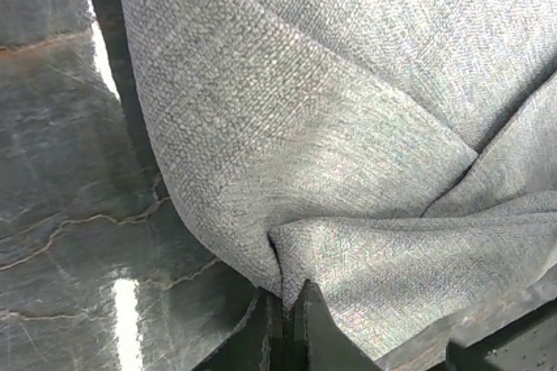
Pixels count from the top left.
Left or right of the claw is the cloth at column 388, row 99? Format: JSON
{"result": "right"}
